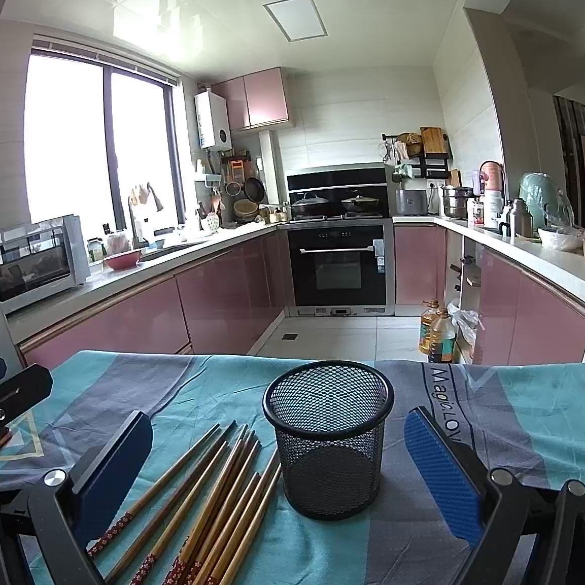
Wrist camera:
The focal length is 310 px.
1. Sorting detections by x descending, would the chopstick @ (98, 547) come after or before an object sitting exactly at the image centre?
After.
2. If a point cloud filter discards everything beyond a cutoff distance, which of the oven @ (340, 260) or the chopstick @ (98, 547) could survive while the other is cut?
The chopstick.
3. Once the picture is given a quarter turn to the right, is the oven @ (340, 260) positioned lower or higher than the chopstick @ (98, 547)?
Lower.
